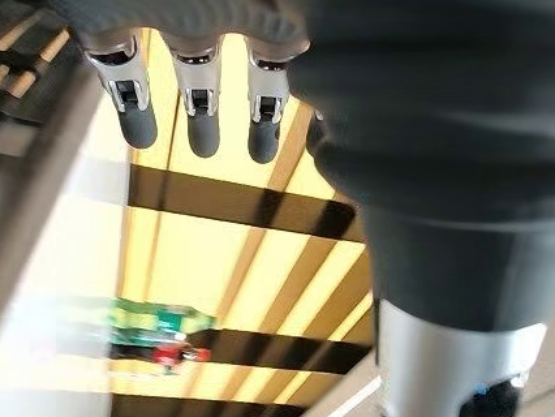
Q: Depth to the surface at x=553, y=267, please. Measure in cm.
A: 6.8 centimetres
Q: depth of the surface at x=256, y=322
Measure in cm.
A: 102.7 centimetres
Q: Find the distance between the surface at x=352, y=134 and the surface at x=256, y=322. Measure in cm.
A: 100.8 centimetres
Q: how much further back is the surface at x=154, y=366 compared to the surface at x=352, y=134
Measure in cm.
A: 79.1 centimetres
